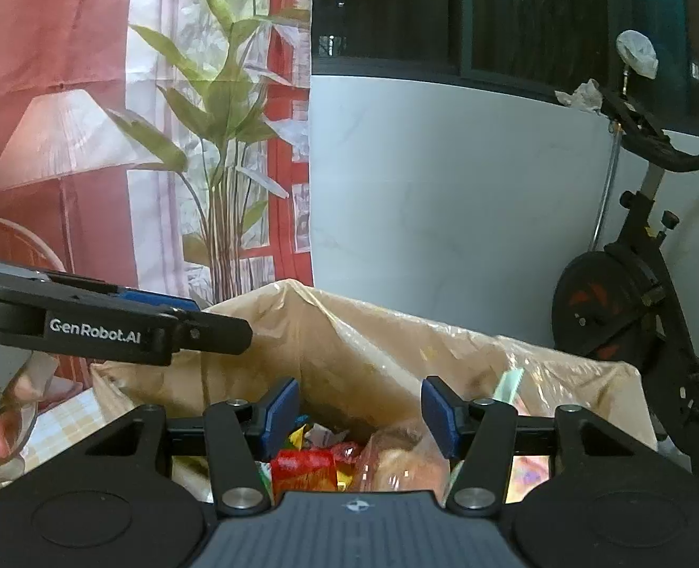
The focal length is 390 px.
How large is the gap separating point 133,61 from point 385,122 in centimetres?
74.0

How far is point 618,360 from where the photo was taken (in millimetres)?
987

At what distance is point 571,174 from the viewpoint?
1.212 m

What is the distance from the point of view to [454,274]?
126.7 cm

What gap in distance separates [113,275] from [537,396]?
1.889 ft

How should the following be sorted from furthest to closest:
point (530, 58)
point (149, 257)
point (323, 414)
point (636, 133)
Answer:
point (530, 58)
point (636, 133)
point (149, 257)
point (323, 414)

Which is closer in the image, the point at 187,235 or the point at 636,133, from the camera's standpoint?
the point at 187,235

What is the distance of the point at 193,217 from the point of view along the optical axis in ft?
2.025

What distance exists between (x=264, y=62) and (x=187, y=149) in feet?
0.712

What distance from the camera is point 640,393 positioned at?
183mm

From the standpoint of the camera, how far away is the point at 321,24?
104.3 cm

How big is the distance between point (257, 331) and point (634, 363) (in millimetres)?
1117

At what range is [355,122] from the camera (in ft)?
3.361

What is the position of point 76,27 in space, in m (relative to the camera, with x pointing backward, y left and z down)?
(-0.352, 0.372, -0.347)

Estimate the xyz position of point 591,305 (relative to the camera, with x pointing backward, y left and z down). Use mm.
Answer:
(-1100, -776, 69)

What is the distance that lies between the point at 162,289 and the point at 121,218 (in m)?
0.146

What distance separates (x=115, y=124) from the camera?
0.459 metres

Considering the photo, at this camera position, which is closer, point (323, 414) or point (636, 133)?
point (323, 414)

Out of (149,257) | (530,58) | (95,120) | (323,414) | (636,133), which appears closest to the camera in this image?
(323,414)

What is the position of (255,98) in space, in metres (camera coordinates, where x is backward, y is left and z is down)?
(-0.635, 0.169, -0.329)

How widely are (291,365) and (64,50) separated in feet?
1.663

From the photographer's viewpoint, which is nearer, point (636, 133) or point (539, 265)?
point (636, 133)

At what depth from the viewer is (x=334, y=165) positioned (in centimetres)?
105.3
